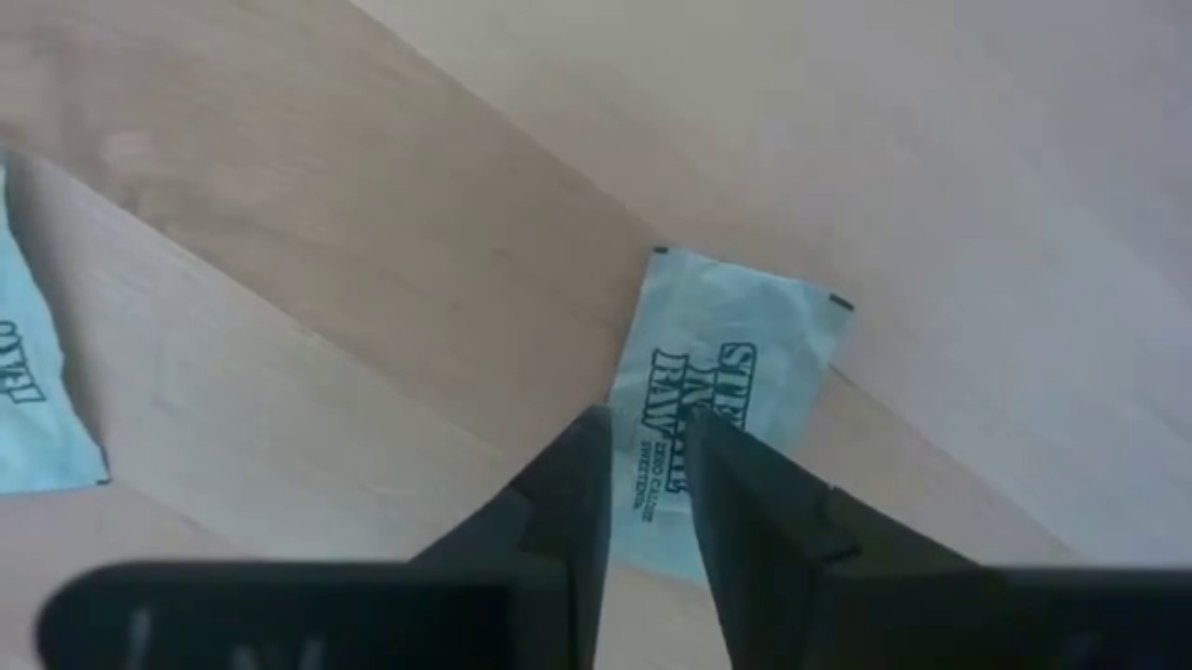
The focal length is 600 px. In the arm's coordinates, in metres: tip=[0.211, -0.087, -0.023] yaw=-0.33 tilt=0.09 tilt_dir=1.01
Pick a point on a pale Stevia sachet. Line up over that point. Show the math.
Pale Stevia sachet: at (717, 399)
Going straight down, the gripper lands at: (653, 435)
Offset right in the image ≈ 0.011 m
Offset up in the image ≈ 0.008 m
Image right, in the arm's axes = (cos(yaw), sin(yaw)) = (cos(-0.33), sin(-0.33)) = (0.946, -0.324)
Image up, in the arm's axes = (-sin(yaw), cos(yaw)) = (0.324, 0.946)
Move = offset right × image right + offset up × image up = 0.011 × (0.946, -0.324) + 0.008 × (0.324, 0.946) = (0.013, 0.004) m
New position = tip + move = (0.211, -0.087) + (0.013, 0.004) = (0.224, -0.083) m
Distance to move = √(0.013² + 0.004²) = 0.014 m
Already lined up (within 0.02 m)? 0.014 < 0.02, so yes
